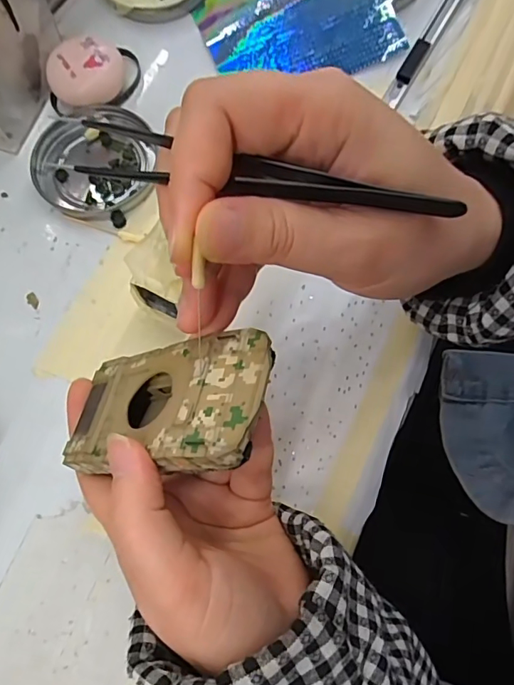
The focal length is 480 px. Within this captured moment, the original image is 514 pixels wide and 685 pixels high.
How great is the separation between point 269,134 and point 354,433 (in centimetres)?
15.9

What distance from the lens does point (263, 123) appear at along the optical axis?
0.152 metres

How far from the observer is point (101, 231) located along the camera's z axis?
0.320 metres

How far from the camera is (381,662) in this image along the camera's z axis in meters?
0.162

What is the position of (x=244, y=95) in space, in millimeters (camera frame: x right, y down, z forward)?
(-3, -63, 147)

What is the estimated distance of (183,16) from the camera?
393mm

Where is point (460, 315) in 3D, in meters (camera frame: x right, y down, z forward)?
(0.099, -0.007, 0.237)

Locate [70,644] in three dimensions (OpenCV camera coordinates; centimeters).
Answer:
(-9.3, 15.6, 21.9)

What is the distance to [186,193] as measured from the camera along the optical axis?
0.484 ft

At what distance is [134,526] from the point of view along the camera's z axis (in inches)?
5.90

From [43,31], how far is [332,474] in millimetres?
342

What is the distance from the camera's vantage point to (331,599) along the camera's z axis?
0.156m

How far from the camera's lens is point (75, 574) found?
234 millimetres

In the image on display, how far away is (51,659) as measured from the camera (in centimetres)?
21.7

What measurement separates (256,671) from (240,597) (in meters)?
0.024

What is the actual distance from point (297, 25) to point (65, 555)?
36.7 centimetres

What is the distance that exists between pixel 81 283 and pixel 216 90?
0.622ft
